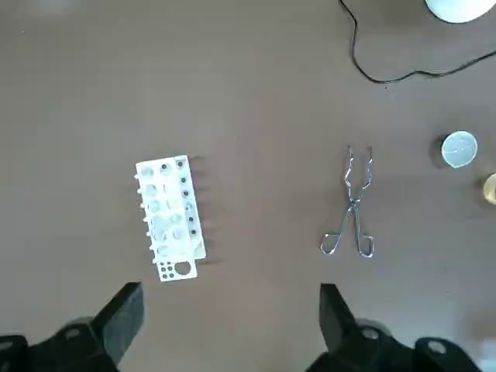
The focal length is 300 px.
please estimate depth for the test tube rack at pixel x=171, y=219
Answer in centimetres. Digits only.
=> 53.9
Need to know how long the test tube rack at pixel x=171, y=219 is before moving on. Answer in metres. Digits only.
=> 0.221
